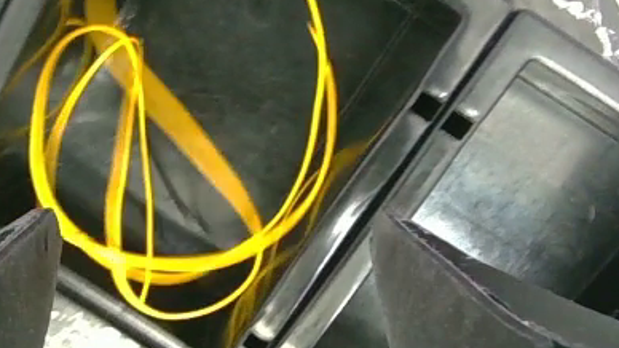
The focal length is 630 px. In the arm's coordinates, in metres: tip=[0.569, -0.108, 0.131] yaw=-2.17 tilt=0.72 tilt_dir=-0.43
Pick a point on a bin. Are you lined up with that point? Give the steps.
Bin: pixel (415, 128)
Going straight down, the gripper lands at: (257, 144)
Offset right in the picture ~ 0.051 m
Offset up in the picture ~ 0.019 m
Picture right, in the arm's axes = (cos(yaw), sin(yaw)) = (cos(-2.17), sin(-2.17)) = (-0.564, -0.826)
Picture up, in the arm's axes = (-sin(yaw), cos(yaw)) = (0.826, -0.564)
Move = offset right * picture right + offset up * picture up = 0.051 * (-0.564, -0.826) + 0.019 * (0.826, -0.564) = (-0.013, -0.053) m
Target = tip + move = (0.569, -0.108) + (-0.013, -0.053) = (0.556, -0.161) m
Length of the move = sqrt((-0.013)**2 + (-0.053)**2) = 0.055 m
Lined up (within 0.02 m)? 0.055 >= 0.02, so no
